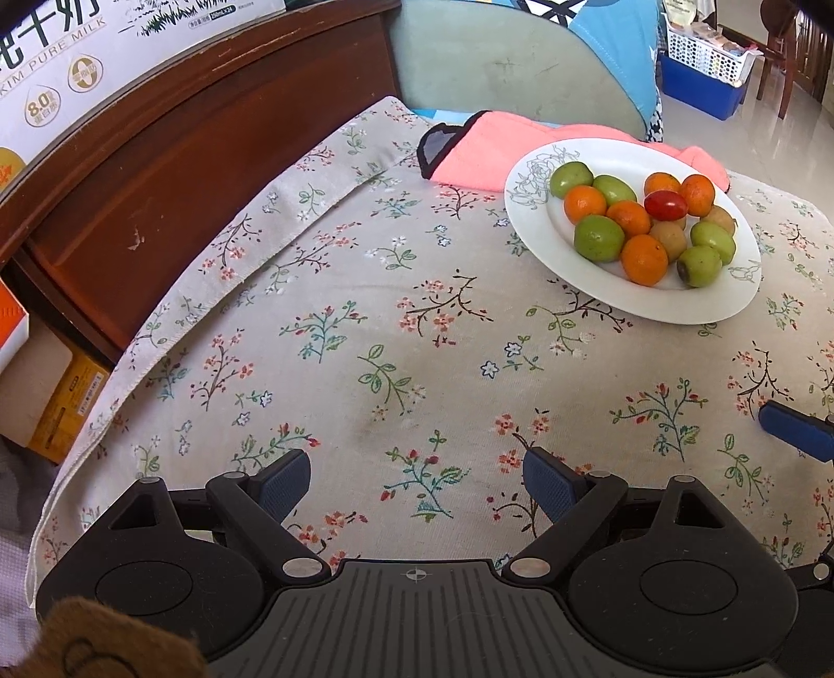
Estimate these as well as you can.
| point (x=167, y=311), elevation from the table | 3 cm. |
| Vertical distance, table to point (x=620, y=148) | 2 cm. |
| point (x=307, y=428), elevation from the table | 0 cm. |
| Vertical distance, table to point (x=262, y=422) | 0 cm. |
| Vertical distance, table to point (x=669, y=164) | 2 cm. |
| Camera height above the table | 18 cm. |
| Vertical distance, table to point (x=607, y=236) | 3 cm. |
